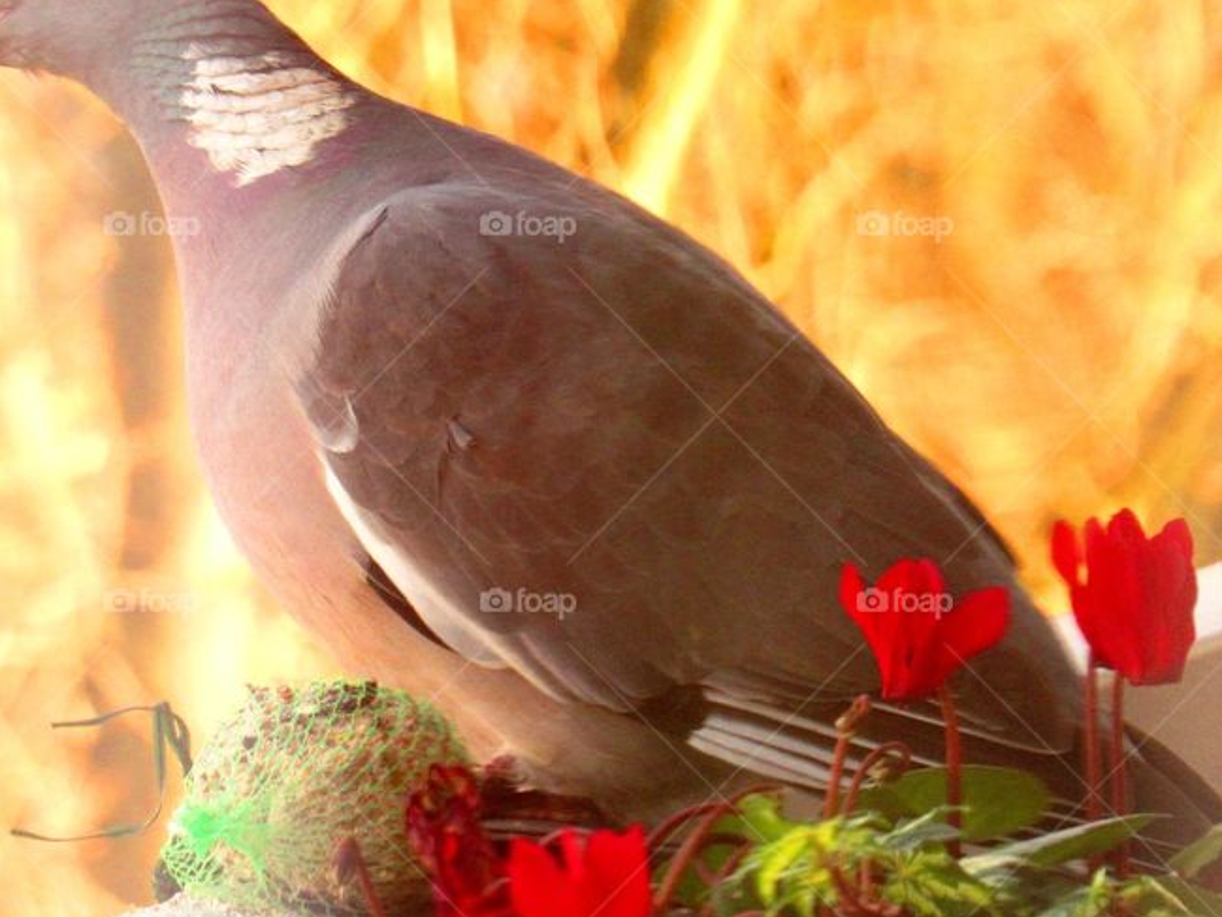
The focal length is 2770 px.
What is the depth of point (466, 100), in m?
0.796
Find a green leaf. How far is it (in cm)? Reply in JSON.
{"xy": [980, 799], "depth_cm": 61.9}
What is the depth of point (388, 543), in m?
0.690
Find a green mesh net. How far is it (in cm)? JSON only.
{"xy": [305, 801], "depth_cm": 63.5}
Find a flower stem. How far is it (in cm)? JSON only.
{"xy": [1121, 771], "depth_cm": 66.6}
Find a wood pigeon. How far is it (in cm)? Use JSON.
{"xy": [509, 409], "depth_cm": 69.3}
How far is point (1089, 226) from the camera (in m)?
0.843
